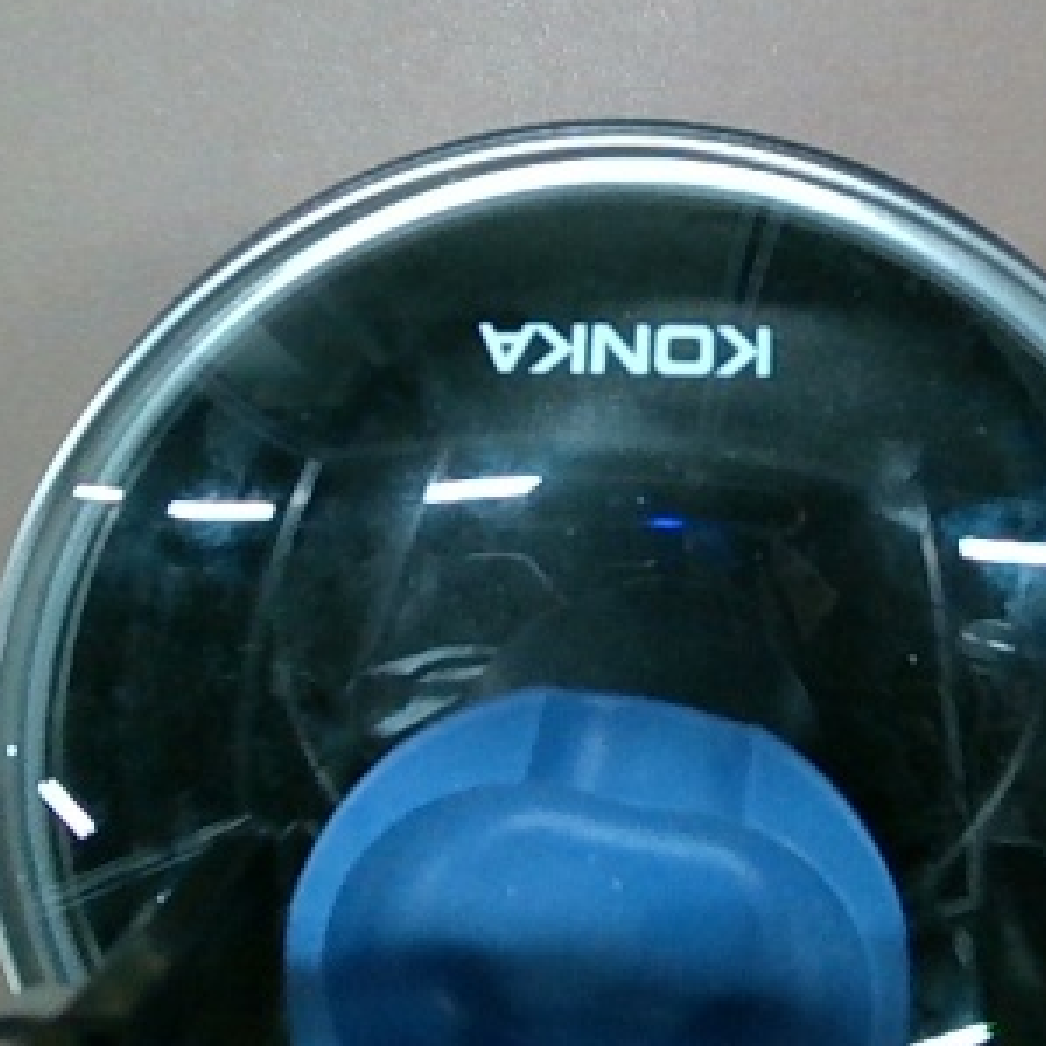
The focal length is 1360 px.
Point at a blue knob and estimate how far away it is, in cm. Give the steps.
Pixel: (596, 911)
Opposite edges: (285, 941), (907, 941)
Span in the image = 907 - 285 = 622 px
True span ≈ 6.2 cm
Distance from the camera = focal length × true span / span in the image = 1360 × 6.2 / 622 = 13.6 cm
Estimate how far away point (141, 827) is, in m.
0.179
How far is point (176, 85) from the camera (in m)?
0.252
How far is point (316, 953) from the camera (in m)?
0.132
